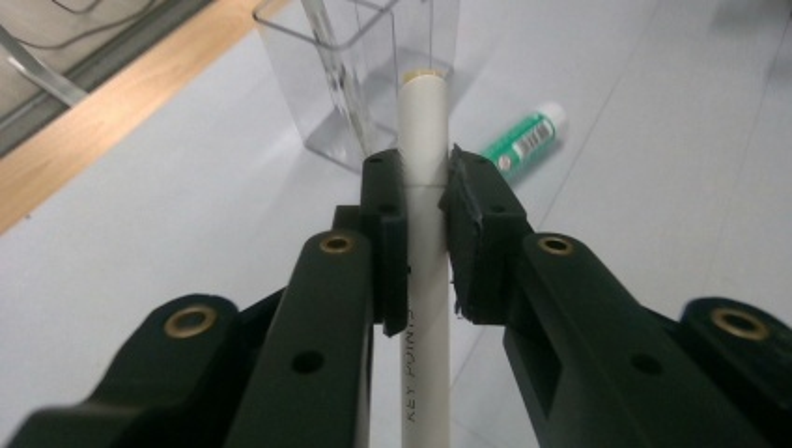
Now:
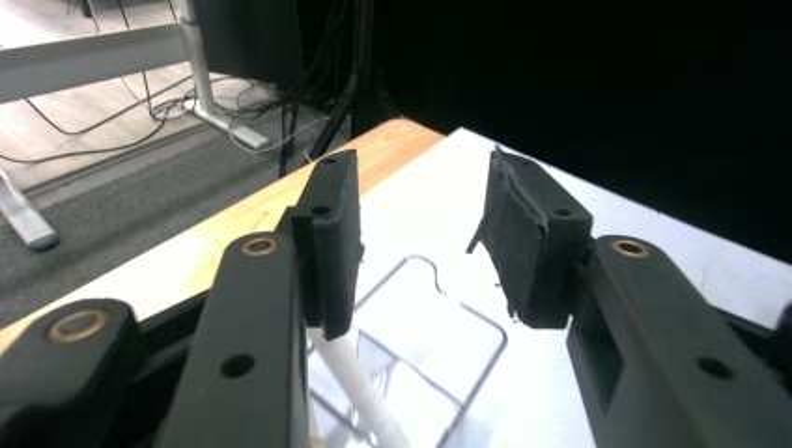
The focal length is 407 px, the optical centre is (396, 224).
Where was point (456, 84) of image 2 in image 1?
out of view
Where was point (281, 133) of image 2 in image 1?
out of view
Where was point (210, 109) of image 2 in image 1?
out of view
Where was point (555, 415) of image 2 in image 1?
[527, 62]
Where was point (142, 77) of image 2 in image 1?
out of view
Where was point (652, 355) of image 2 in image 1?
on the gripper
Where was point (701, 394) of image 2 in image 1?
on the gripper
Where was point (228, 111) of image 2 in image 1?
out of view
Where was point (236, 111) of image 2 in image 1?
out of view
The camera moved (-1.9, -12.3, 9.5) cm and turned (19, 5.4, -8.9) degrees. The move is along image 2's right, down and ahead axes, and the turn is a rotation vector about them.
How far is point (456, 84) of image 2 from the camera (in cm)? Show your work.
Match in image 1: out of view, so can't triangulate
Depth by eye ≈ 119.0 cm
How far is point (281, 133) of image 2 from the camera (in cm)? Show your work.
Match in image 1: out of view, so can't triangulate
Depth by eye ≈ 170.0 cm
